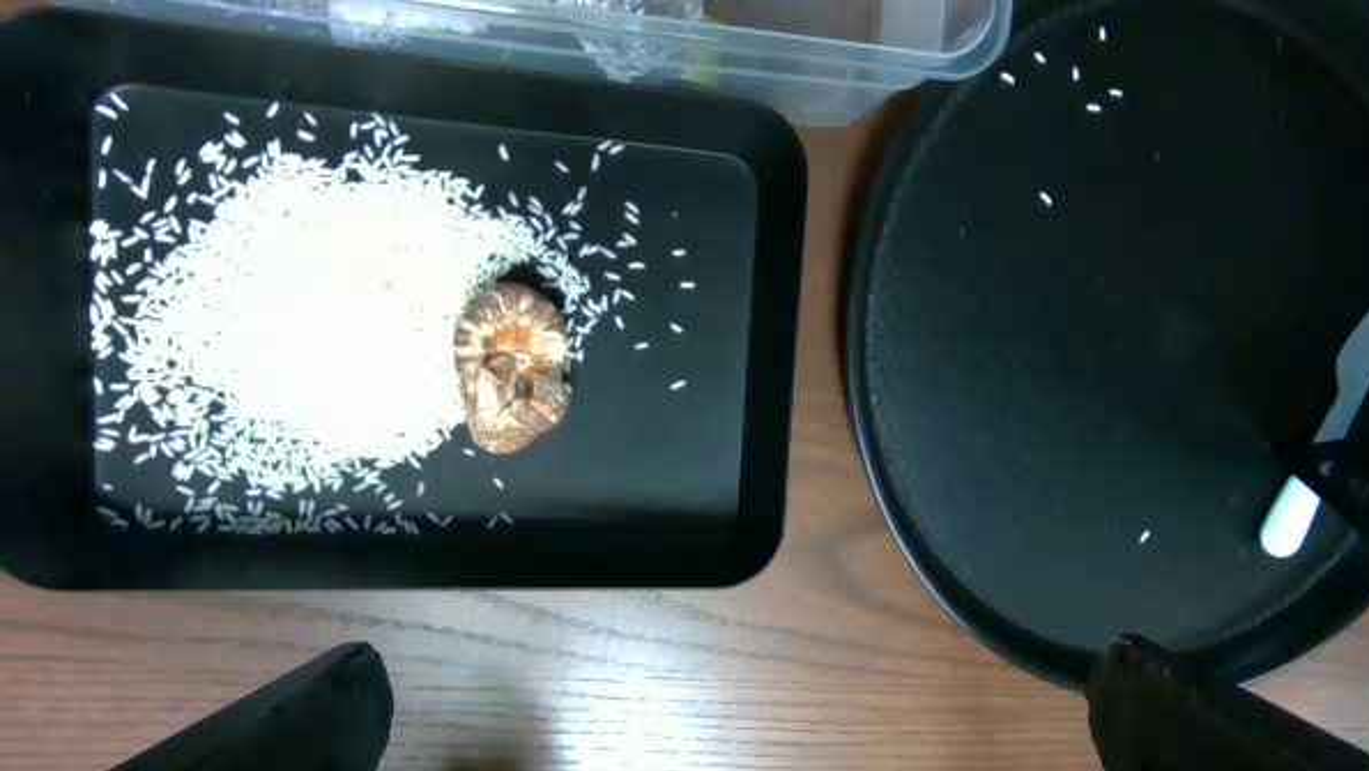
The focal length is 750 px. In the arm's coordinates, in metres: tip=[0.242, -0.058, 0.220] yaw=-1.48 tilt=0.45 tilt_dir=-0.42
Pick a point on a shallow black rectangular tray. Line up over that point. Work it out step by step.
Shallow black rectangular tray: at (647, 493)
Spot straight below the gripper: (616, 456)
Error right in the picture ≈ 0.013 m
Error up in the picture ≈ -0.016 m
Picture right, in the arm's axes = (cos(yaw), sin(yaw)) = (cos(-1.48), sin(-1.48)) = (0.091, -0.996)
Picture up, in the arm's axes = (-sin(yaw), cos(yaw)) = (0.996, 0.091)
Move = error right × picture right + error up × picture up = 0.013 × (0.091, -0.996) + (-0.016) × (0.996, 0.091) = (-0.015, -0.014) m
New position = tip + move = (0.242, -0.058) + (-0.015, -0.014) = (0.227, -0.072) m
Distance to move = √((-0.015)² + (-0.014)²) = 0.021 m
Lined up to begin with (within 0.02 m)? 0.021 ≥ 0.02, so no
